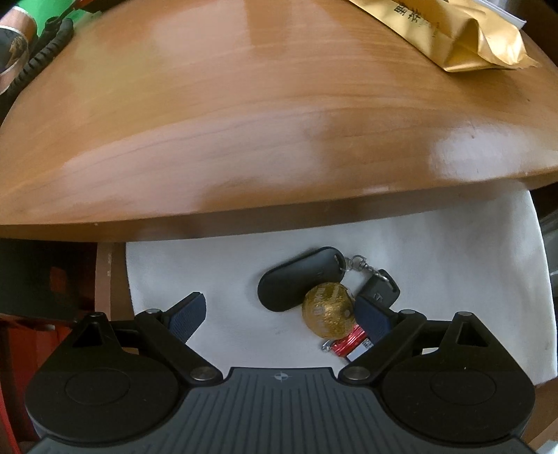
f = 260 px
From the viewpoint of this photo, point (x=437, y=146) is 66mm away.
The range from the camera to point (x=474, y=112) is 69mm.
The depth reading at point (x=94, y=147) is 70mm.
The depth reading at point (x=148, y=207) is 65mm.
